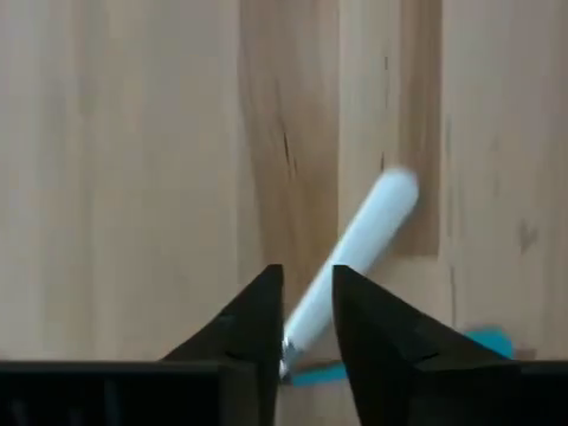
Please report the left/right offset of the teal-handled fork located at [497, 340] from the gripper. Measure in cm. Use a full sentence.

Relative to the jaws, the side-to-side position of the teal-handled fork located at [497, 340] is 8 cm right.

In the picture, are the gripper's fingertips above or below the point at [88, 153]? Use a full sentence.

The gripper's fingertips appear below the point at [88, 153] in the picture.

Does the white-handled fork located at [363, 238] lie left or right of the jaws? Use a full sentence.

Aligning the TCP with the white-handled fork located at [363, 238] requires a shift to the right.

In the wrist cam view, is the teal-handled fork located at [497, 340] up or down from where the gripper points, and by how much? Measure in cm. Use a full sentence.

For the arm to point straight at the teal-handled fork located at [497, 340], its up/down shift in the gripper's own frame is 5 cm down.

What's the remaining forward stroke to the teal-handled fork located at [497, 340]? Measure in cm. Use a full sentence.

The teal-handled fork located at [497, 340] lies ahead of the gripper tips, along the gripper axis, by 4 cm.

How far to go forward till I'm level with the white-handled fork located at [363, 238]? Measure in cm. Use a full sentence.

The white-handled fork located at [363, 238] lies ahead of the gripper tips, along the gripper axis, by 5 cm.

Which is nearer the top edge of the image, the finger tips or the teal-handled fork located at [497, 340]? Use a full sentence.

The finger tips are nearer the top of the image than the teal-handled fork located at [497, 340].

